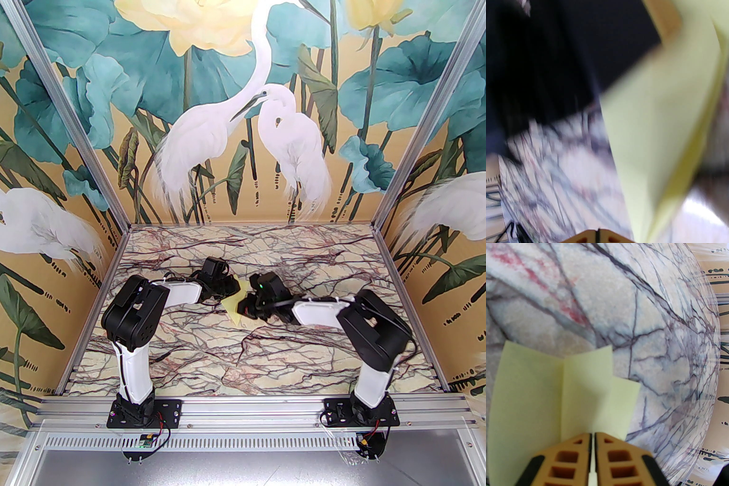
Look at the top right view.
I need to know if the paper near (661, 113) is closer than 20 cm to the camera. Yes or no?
yes
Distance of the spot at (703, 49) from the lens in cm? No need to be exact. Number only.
10
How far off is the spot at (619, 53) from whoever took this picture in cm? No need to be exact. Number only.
7
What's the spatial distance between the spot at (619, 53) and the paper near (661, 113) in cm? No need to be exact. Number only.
6
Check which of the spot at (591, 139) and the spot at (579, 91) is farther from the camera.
spot at (591, 139)
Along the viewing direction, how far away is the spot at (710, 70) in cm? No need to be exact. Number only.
10
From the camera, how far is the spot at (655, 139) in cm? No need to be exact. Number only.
13
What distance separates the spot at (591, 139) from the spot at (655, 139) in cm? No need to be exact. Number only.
7
